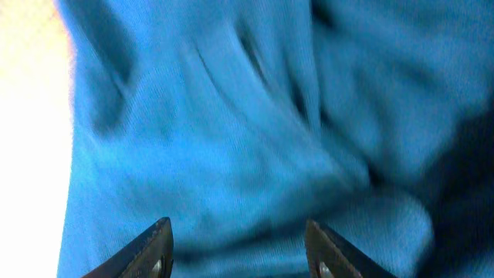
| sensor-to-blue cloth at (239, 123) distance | 14 cm. |
